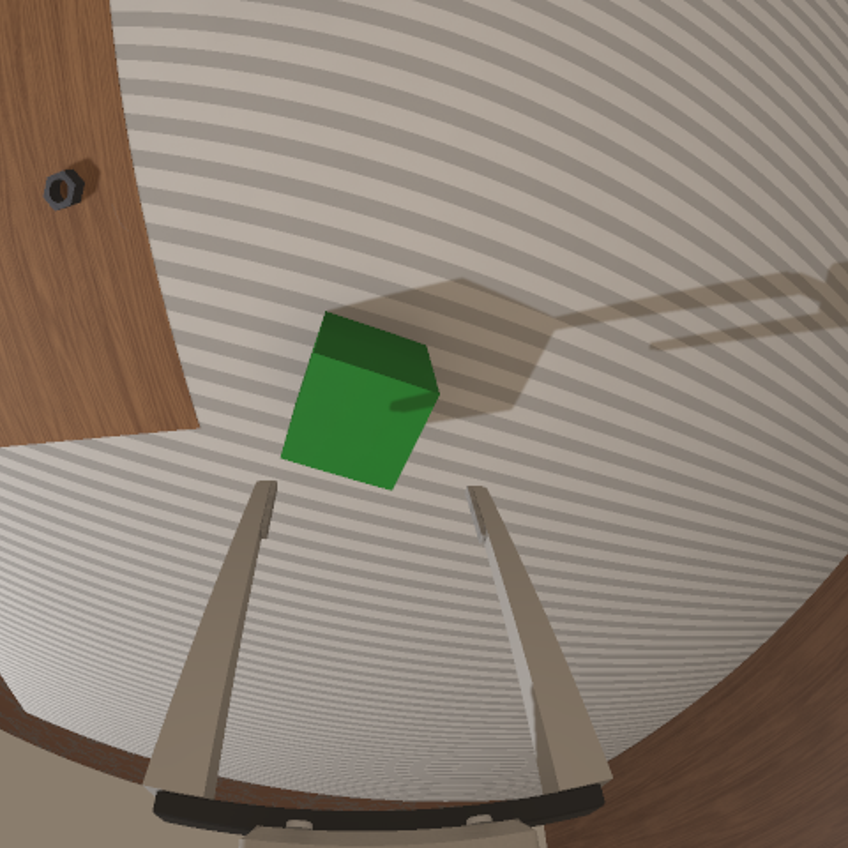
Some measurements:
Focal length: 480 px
The nut at [55, 189] lies at roughly 0.195 m from the camera.
From the current fingertip position, the cube at [361, 403] is reached by moving 0.004 m to the left, 0.016 m up and 0.037 m forward.
To center the nut at [55, 189] on the tool axis, the gripper moves 0.164 m to the left and 0.117 m up.
